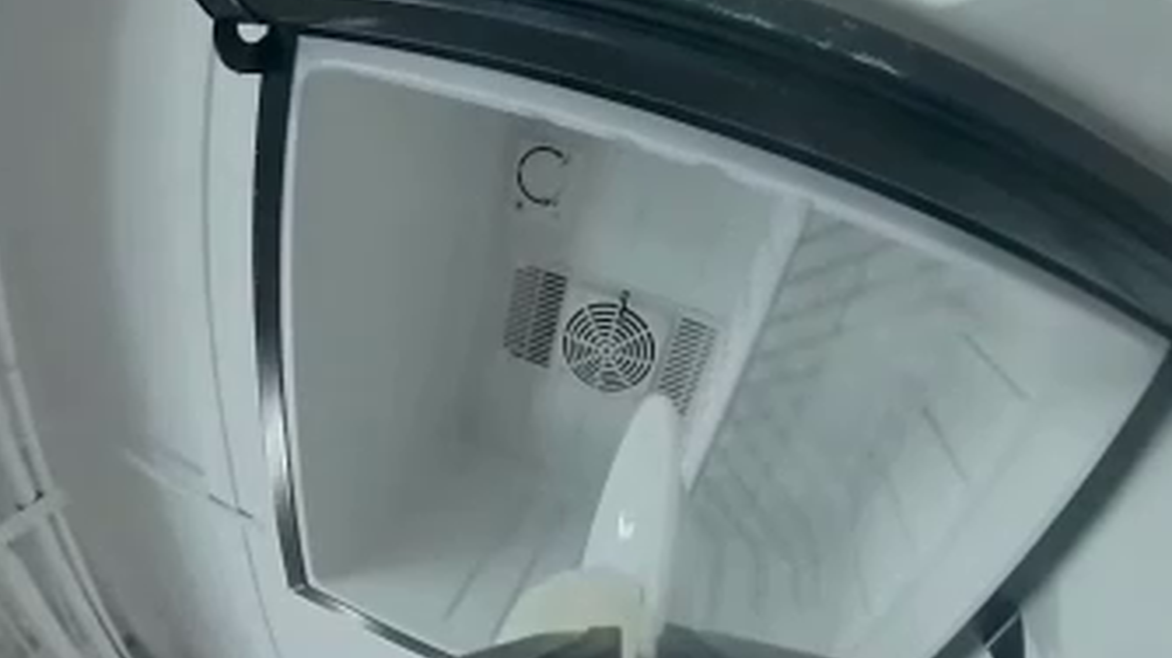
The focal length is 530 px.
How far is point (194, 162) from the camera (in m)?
0.925
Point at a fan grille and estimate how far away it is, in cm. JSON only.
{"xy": [606, 341], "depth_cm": 44.5}
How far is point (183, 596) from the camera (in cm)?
168.6
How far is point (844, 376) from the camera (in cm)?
42.9
